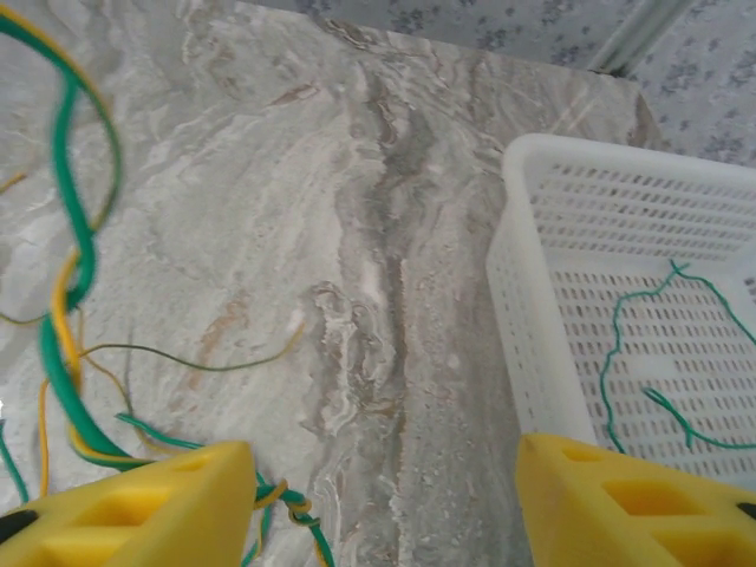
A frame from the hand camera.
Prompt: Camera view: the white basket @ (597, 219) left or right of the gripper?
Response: Right

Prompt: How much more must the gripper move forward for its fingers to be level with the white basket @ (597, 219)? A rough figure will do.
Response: About 11 in

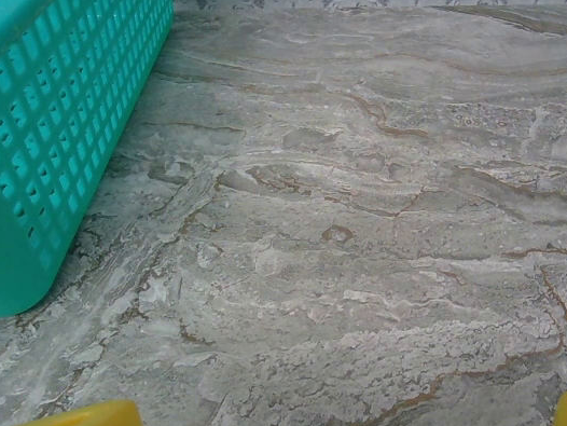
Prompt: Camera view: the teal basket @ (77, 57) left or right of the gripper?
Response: Left

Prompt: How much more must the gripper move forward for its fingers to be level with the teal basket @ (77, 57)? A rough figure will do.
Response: About 5 in

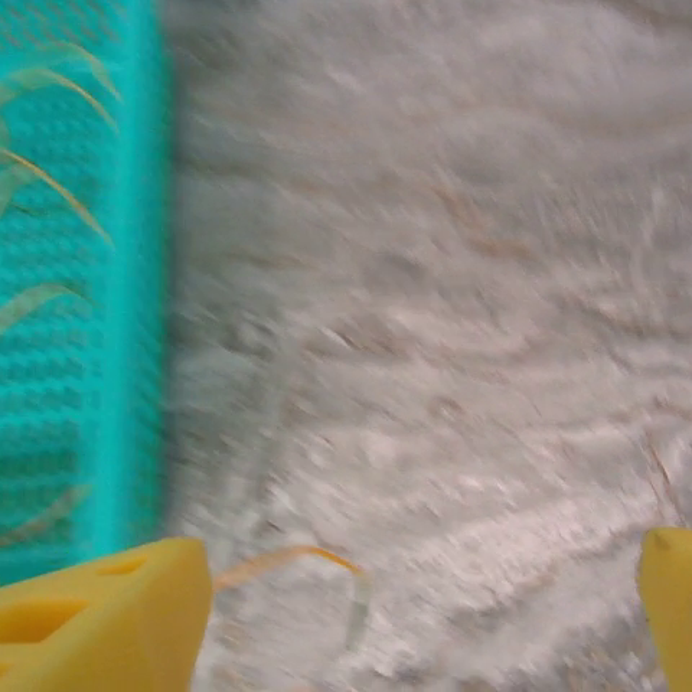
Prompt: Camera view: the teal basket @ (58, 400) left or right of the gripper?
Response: Left

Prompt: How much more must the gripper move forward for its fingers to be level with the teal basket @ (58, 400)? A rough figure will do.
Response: About 6 in

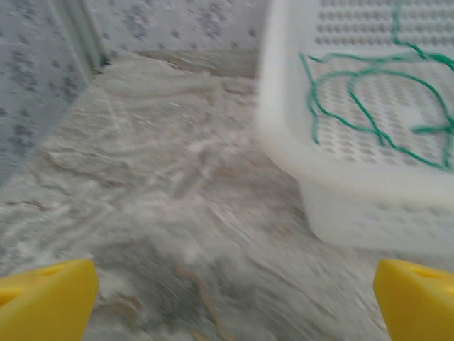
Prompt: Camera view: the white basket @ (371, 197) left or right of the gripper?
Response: Right

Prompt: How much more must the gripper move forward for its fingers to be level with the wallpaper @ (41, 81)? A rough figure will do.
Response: About 12 in

